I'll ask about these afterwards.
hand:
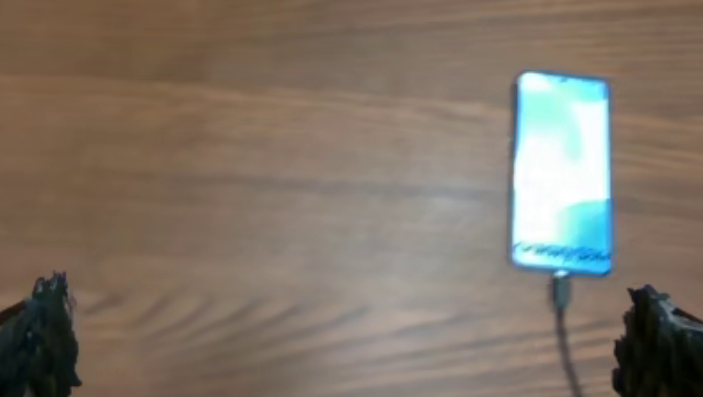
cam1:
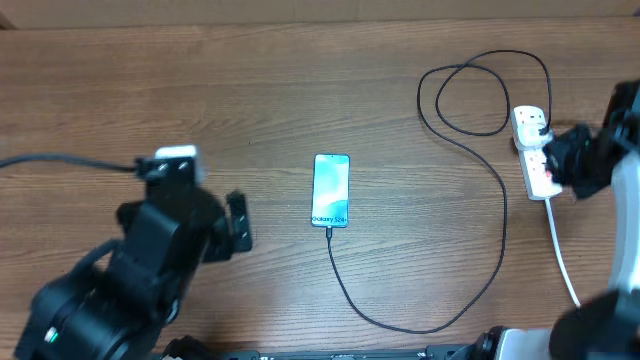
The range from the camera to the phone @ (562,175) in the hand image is forty-five centimetres.
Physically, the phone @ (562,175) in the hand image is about sixteen centimetres in length.
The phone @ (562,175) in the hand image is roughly eight centimetres across.
